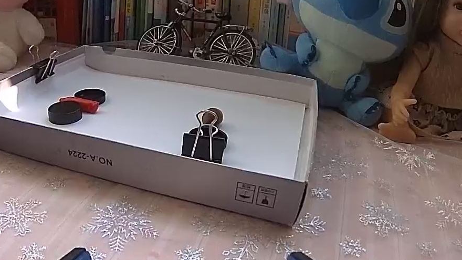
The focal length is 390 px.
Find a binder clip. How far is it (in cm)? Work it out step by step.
Pixel: (203, 142)
Edges: (188, 132), (227, 141)
Size in the image = sqrt((227 - 188)**2 + (141 - 132)**2) = 40 px
Physical size ~ 3.2 cm
Distance = focal length * physical size / size in the image = 390 * 3.2 / 40 = 31.2 cm
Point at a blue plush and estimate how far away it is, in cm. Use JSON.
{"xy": [349, 2], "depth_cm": 36.6}
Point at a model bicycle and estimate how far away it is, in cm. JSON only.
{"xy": [230, 43], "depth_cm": 53.0}
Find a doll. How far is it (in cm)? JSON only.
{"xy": [454, 78], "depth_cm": 37.5}
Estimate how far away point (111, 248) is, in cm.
22.9
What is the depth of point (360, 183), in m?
0.30
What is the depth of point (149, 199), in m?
0.27
